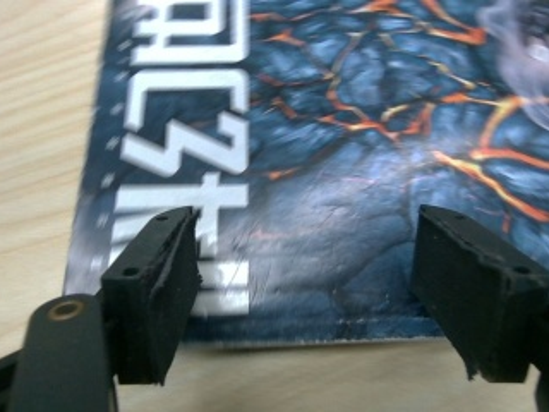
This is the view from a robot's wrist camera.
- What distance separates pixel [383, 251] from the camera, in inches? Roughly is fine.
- It's roughly 4in from the lens.
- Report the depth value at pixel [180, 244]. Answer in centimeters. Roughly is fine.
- Looks like 8cm.
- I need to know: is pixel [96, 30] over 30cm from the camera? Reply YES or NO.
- NO
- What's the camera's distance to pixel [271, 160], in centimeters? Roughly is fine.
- 11cm, roughly.
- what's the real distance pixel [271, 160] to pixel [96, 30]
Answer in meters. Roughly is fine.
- approx 0.10m
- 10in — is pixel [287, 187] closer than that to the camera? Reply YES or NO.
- YES
